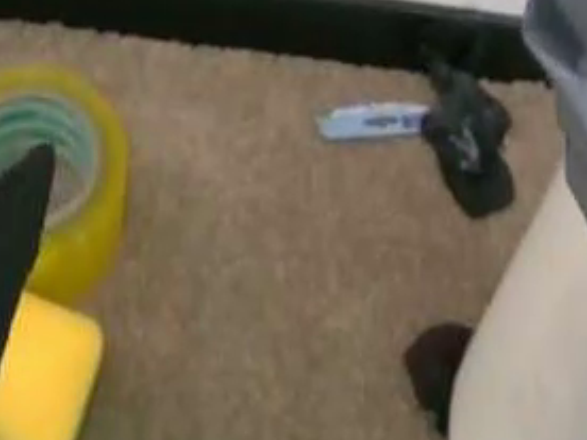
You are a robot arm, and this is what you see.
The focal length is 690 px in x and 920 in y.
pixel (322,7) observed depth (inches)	21
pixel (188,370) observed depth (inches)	17
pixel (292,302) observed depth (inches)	19
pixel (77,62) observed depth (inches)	20
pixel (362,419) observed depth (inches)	17
